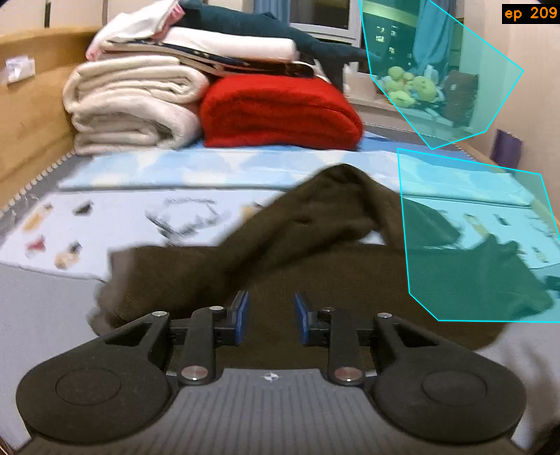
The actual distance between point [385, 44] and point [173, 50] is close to 185.1 centimeters.
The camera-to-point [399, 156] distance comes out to 85.9 centimeters.
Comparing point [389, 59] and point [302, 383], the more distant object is point [389, 59].
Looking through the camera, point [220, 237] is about 48.8 centimeters away.
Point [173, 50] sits 70.0 centimeters from the camera.
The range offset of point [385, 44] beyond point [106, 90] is 91.4 centimeters.
